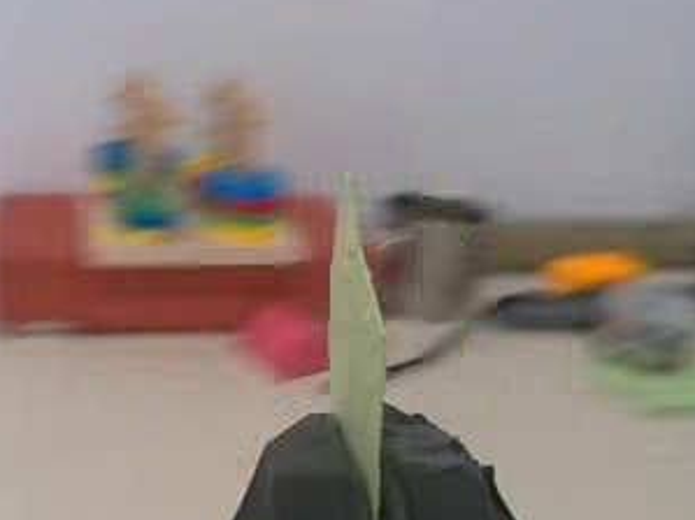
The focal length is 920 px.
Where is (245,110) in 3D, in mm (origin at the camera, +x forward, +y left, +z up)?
(614, 67, 97)

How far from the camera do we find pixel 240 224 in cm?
59.6

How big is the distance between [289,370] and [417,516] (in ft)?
1.610

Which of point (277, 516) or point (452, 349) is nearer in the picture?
point (277, 516)

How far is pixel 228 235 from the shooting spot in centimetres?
58.7

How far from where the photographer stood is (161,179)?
0.587m

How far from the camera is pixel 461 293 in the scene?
68.3 centimetres

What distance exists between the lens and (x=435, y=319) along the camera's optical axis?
674 millimetres

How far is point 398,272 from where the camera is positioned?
67.5 cm

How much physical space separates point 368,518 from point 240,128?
1.829ft

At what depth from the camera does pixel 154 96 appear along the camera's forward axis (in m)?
0.585

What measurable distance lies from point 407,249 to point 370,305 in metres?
0.576

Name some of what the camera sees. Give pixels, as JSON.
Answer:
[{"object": "green note", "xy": [352, 337]}]

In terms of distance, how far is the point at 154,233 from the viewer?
0.577m

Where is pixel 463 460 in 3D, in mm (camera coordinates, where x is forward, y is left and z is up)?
(79, -10, -17)
